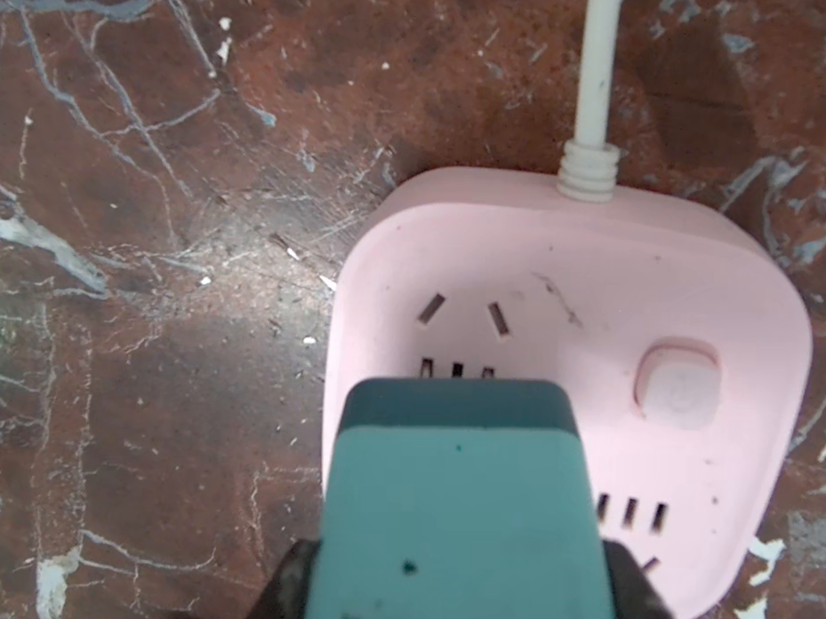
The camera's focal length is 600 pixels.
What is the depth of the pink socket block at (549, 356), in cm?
12.4
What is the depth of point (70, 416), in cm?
17.8
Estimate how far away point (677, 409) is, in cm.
12.0
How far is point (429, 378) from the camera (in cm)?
10.8
